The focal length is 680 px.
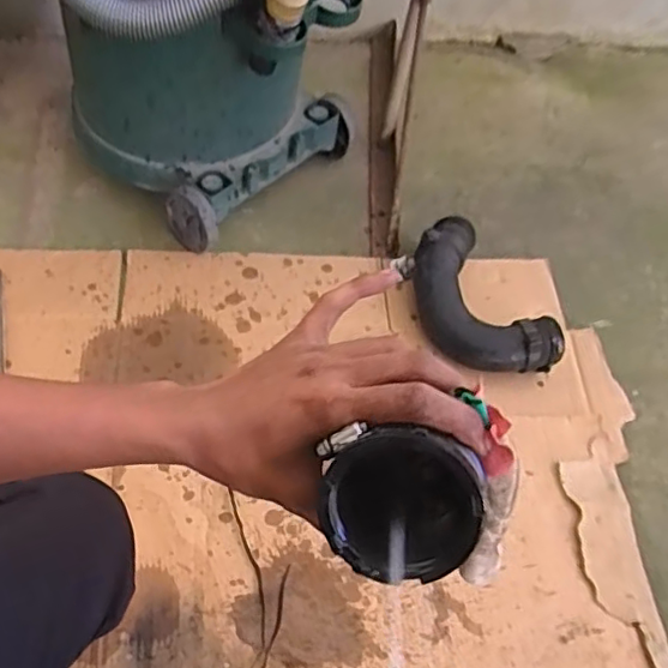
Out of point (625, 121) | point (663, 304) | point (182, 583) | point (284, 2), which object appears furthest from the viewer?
point (625, 121)

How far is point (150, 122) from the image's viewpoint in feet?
3.294

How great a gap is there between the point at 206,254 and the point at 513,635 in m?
0.692

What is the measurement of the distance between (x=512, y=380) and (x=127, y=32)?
67.0 cm

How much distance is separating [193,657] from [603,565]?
0.516m

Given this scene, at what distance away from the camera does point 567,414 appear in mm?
999

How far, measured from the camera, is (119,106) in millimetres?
1001

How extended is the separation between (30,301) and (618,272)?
0.900 meters

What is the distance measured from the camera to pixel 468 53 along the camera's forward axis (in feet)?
4.991

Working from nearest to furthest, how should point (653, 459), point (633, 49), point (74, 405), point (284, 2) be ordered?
point (74, 405) → point (284, 2) → point (653, 459) → point (633, 49)

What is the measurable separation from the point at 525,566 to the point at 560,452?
176 millimetres

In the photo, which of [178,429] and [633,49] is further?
[633,49]

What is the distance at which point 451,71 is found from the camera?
1.489 metres

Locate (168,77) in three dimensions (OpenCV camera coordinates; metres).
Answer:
(-0.227, -0.322, 0.948)

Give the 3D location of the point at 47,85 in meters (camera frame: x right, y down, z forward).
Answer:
(-0.521, -0.430, 1.252)

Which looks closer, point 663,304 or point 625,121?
point 663,304

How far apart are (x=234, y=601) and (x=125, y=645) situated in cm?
13.9

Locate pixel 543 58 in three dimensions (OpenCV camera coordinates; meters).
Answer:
(0.371, -0.494, 1.549)

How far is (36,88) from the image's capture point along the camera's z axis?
4.103 ft

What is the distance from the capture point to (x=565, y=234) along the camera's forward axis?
124.7cm

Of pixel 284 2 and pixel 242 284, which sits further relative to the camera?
pixel 242 284

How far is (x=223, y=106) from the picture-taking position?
1.014 m

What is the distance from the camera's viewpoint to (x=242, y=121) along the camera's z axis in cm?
105.2
